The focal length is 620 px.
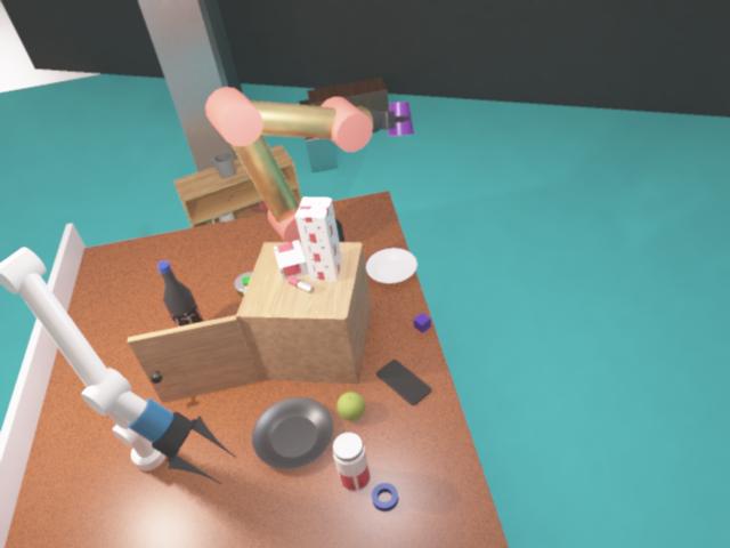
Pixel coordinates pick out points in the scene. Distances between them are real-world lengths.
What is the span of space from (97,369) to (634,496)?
6.405 feet

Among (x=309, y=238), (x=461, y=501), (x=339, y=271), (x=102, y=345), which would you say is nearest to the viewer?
(x=461, y=501)

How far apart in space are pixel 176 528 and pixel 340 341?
554 mm

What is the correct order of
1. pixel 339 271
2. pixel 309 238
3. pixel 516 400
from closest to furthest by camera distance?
1. pixel 309 238
2. pixel 339 271
3. pixel 516 400

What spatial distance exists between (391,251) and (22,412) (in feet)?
3.64

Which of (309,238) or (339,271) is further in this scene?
(339,271)

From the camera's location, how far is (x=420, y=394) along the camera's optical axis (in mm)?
1564

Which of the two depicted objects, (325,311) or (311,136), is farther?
(311,136)

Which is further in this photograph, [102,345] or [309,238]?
[102,345]

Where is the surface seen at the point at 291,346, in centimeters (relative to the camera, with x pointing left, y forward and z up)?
(18.3, 154.7, -18.0)

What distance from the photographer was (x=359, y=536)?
1.33 m

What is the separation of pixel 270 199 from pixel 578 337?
1.70m

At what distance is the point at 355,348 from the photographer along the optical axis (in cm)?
156.2

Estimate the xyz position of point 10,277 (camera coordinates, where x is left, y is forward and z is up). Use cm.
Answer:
(62.2, 109.2, -0.7)

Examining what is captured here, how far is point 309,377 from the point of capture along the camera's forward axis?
5.338ft

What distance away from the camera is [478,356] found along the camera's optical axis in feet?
9.16

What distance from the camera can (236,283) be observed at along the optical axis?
190.2 centimetres

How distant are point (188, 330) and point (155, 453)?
30.7 centimetres

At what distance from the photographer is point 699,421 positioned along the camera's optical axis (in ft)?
8.00

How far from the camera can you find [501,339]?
2848mm

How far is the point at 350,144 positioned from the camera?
168.1 cm

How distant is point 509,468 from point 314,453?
1182 millimetres

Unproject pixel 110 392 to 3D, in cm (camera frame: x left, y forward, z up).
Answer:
(45.7, 111.5, -21.2)
